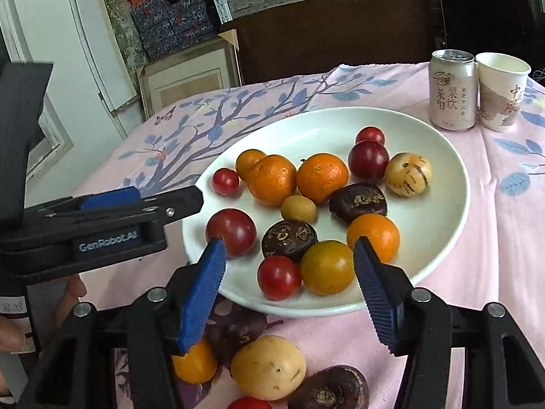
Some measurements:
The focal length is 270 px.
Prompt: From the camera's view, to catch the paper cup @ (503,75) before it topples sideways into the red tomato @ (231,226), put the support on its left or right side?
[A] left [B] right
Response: [A]

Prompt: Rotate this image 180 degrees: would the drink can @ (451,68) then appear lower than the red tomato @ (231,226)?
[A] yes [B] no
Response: [A]

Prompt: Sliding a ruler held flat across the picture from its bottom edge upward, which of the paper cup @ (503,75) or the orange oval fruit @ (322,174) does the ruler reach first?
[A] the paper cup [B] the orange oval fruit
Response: [B]

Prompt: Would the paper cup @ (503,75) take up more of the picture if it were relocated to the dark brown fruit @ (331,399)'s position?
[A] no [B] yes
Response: [B]

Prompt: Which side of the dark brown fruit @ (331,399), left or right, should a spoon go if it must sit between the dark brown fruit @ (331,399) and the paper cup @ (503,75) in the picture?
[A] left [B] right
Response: [B]

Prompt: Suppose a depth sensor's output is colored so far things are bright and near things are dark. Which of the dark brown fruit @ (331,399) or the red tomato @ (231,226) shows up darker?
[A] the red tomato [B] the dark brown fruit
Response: [B]

